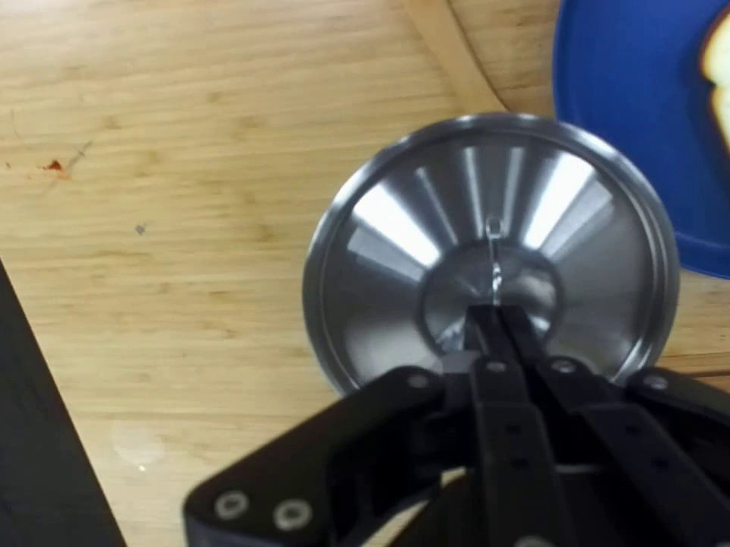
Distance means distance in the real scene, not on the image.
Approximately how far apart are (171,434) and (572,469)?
1.468 ft

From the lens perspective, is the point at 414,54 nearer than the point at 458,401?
No

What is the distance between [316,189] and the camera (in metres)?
0.348

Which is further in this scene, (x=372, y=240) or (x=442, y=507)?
(x=372, y=240)

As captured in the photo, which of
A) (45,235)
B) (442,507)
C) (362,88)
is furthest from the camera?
(45,235)

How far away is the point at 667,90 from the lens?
27.8 cm

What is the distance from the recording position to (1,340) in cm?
158.2

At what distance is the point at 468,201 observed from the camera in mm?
169

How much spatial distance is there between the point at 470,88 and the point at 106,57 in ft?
0.703

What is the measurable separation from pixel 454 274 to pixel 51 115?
311 millimetres

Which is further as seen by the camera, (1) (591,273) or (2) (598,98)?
(2) (598,98)

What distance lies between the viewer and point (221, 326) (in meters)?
0.415

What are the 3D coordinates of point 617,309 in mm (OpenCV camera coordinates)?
(82, 12, 176)

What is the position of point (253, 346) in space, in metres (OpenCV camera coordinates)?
(-0.082, 0.054, 0.417)

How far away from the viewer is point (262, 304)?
39.8cm

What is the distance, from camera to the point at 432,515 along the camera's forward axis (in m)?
0.086

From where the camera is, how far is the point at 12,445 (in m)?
1.787

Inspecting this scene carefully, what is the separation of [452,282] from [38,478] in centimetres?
207.2

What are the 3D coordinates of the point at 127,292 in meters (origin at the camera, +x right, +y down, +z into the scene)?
(-0.173, 0.014, 0.420)

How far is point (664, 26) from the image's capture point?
266mm

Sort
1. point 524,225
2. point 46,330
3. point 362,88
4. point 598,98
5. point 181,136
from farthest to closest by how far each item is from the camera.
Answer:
1. point 46,330
2. point 181,136
3. point 362,88
4. point 598,98
5. point 524,225

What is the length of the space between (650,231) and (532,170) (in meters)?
0.042

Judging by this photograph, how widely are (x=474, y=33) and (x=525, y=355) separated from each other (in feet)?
0.693
